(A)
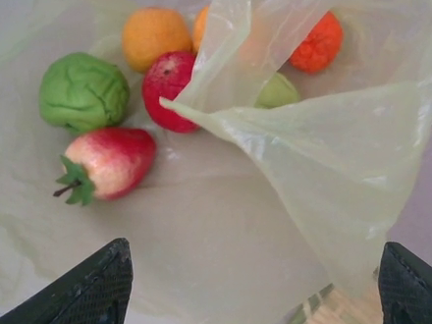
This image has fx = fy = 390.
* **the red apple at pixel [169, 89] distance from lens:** 31.3 cm.
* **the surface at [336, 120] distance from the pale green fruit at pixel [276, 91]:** 14.6 cm.
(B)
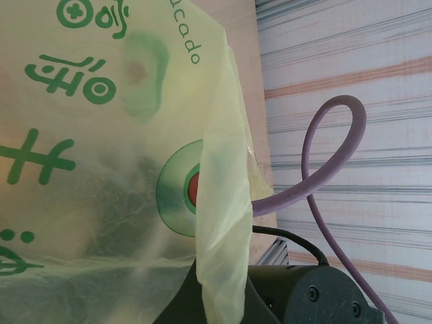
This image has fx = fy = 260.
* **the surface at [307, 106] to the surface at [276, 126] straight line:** 10.8 cm.
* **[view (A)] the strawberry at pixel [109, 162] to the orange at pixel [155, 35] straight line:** 12.1 cm.
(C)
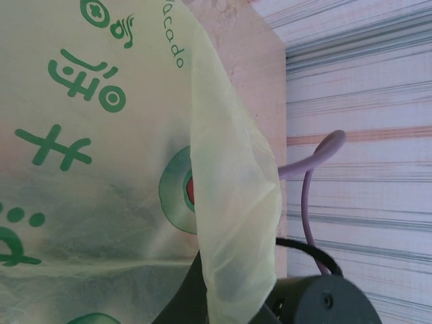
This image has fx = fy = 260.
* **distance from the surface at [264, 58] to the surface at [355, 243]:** 53.4 cm.
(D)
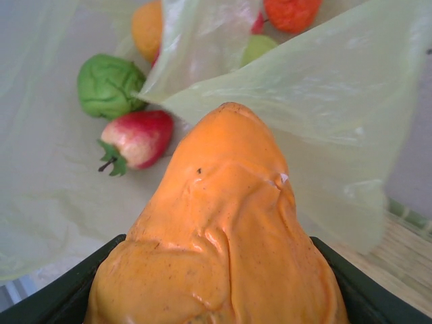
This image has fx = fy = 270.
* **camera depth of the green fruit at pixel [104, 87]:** 26.1 cm.
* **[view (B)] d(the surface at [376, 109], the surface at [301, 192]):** 65.5 cm.
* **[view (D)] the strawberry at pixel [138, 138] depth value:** 24.4 cm.
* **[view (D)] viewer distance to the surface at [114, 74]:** 26.2 cm.
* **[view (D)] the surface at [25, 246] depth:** 29.8 cm.
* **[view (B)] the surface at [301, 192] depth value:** 14.3 cm.
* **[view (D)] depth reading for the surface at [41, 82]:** 38.5 cm.
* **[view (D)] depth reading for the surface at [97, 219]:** 28.3 cm.
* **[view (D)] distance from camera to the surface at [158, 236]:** 7.4 cm.
